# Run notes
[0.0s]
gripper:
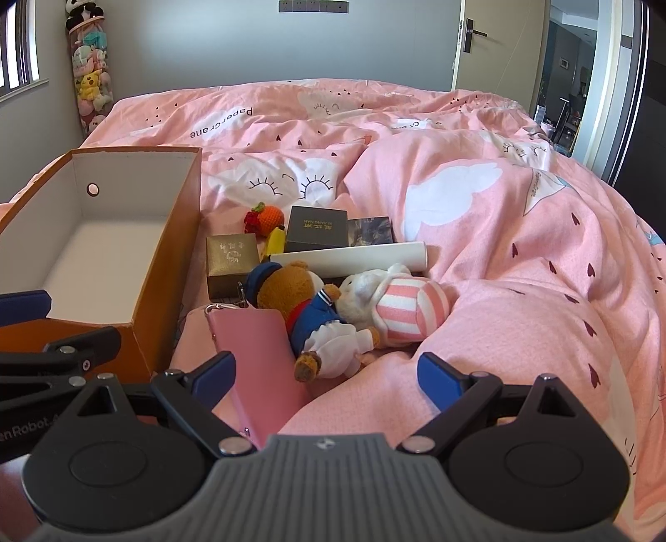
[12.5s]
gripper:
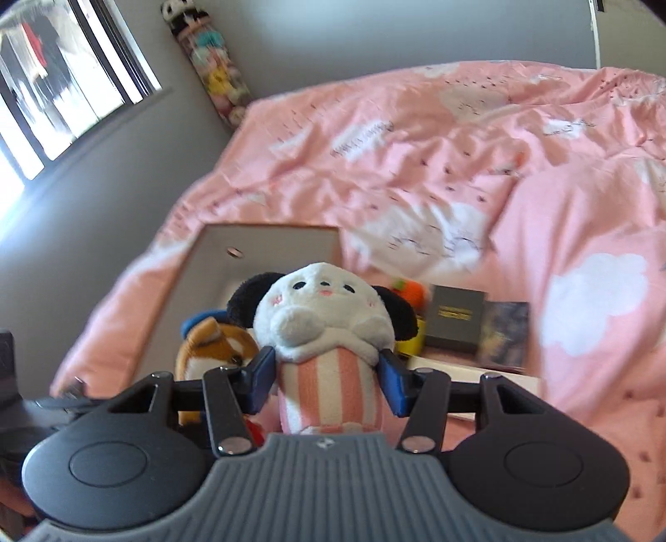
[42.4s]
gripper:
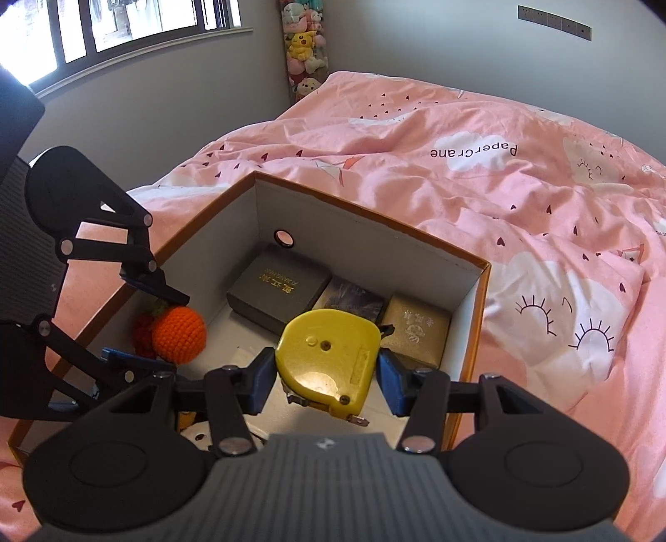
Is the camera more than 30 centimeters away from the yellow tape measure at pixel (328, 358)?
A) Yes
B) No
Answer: B
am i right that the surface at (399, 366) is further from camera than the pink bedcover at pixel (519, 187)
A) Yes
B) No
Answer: B
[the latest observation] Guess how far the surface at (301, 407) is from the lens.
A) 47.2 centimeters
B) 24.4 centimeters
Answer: B
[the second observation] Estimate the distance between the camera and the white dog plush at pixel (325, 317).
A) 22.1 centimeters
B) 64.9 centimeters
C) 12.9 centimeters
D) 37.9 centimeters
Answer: C
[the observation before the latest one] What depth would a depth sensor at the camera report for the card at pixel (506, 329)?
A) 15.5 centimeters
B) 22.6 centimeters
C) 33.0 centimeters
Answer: C
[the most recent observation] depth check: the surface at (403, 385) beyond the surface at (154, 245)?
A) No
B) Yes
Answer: A
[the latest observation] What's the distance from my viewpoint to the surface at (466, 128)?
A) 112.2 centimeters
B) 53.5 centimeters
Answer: B
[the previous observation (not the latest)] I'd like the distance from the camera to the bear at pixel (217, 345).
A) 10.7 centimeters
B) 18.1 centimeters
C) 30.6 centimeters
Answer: B
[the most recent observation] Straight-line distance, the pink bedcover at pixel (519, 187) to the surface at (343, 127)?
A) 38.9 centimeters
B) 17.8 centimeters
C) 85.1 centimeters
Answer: A
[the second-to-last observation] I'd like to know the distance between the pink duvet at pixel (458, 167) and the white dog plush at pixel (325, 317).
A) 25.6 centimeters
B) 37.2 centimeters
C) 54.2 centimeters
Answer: C
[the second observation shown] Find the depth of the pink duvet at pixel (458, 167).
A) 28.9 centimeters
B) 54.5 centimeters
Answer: B
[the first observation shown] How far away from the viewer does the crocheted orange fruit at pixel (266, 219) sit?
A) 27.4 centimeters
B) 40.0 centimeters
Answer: B
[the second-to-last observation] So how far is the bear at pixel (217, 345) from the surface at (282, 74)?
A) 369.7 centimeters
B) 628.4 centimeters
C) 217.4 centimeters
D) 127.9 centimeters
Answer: C
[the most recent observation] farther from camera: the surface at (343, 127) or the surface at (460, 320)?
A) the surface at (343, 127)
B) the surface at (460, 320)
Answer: A
